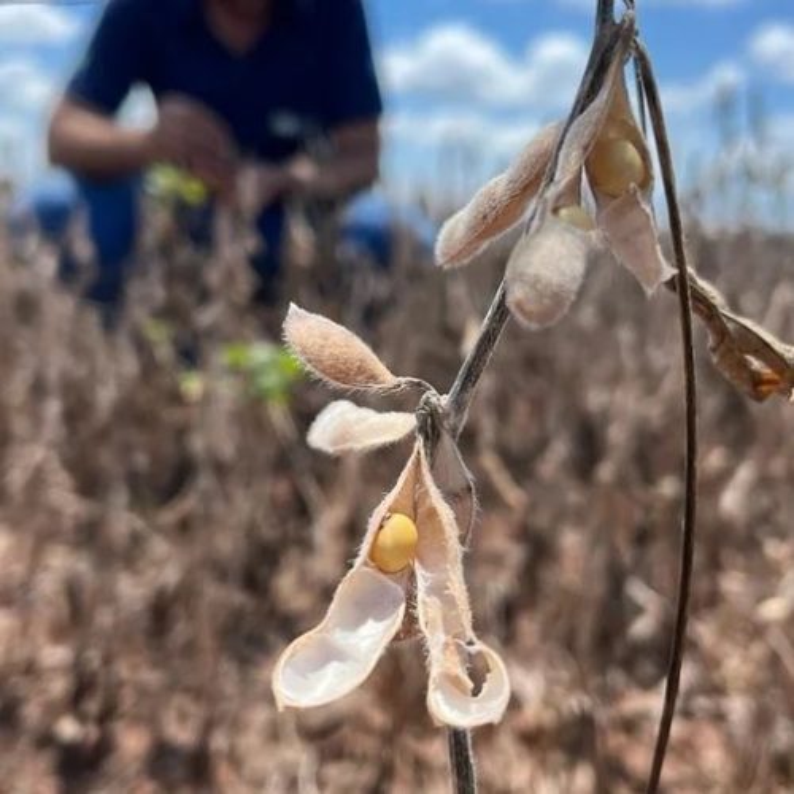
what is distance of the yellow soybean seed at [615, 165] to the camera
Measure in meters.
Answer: 0.318
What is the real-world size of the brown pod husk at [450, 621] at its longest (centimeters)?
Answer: 4.2
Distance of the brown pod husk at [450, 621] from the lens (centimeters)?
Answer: 32.1
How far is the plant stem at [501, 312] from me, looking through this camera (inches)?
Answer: 12.5
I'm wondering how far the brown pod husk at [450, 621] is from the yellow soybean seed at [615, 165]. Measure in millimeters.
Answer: 72
